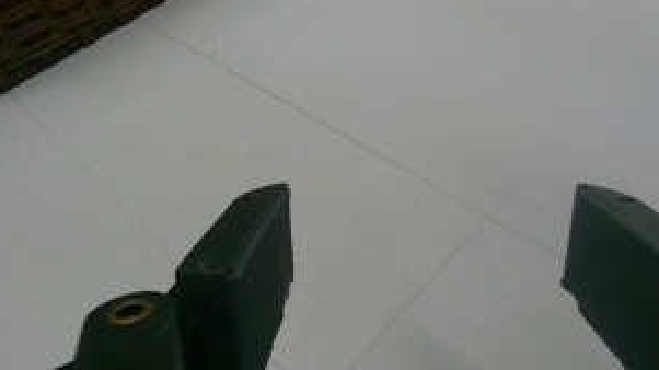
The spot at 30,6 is 0.036m above the work surface.
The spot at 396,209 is 0.000m above the work surface.
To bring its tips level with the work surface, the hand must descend 0.064m.
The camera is 0.156m above the work surface.
